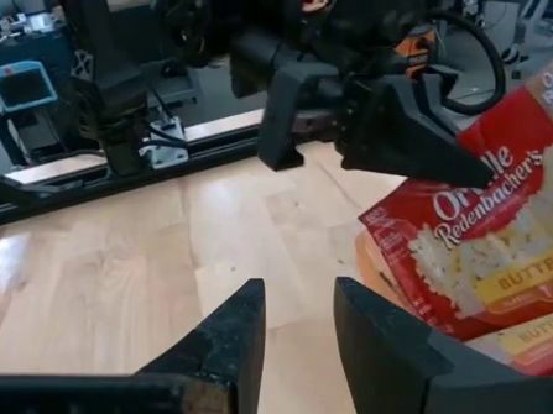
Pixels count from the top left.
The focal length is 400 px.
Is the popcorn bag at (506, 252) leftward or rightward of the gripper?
right
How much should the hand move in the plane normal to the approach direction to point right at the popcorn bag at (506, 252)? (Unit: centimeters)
right: 13.0 centimeters, down: 3.9 centimeters
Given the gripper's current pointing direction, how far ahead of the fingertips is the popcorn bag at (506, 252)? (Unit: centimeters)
11.0 centimeters
